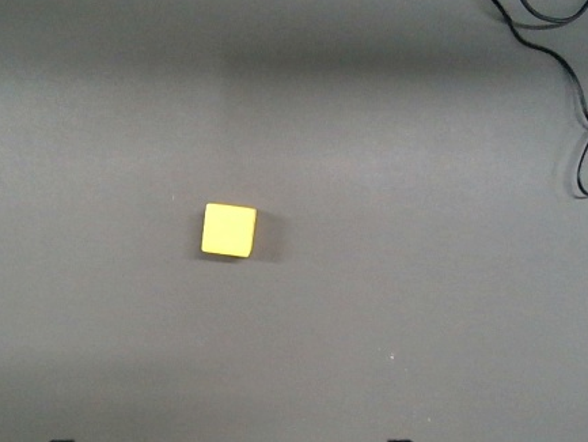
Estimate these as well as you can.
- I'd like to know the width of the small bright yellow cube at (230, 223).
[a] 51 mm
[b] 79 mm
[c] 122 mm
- [a] 51 mm
